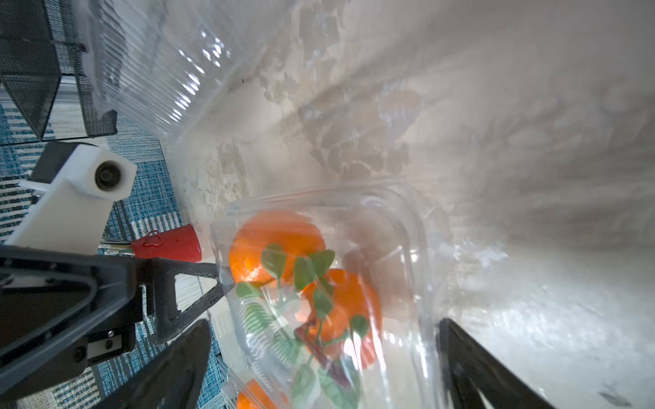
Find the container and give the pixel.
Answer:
(407, 247)

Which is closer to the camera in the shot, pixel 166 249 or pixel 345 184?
pixel 345 184

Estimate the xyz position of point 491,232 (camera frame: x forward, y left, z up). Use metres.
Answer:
(0.118, -0.086, -0.014)

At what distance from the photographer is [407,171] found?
0.467ft

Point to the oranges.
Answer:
(279, 240)

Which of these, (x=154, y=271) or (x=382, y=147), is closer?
(x=382, y=147)

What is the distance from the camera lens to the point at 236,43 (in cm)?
24.1

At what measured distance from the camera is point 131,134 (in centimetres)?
61.2

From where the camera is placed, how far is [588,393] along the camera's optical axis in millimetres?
105

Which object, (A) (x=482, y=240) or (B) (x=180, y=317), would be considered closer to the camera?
(A) (x=482, y=240)

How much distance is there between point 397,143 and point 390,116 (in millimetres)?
16

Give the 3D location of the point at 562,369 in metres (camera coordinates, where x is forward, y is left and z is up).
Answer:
(0.110, -0.115, -0.075)

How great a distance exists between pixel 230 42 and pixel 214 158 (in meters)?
0.162

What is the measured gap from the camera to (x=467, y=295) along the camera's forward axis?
13.4cm

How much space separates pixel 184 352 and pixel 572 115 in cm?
16.7

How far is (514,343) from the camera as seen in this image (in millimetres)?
122

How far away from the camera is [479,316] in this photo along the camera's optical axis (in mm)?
132

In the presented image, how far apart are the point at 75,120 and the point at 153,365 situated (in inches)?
29.04

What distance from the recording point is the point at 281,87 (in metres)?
0.207
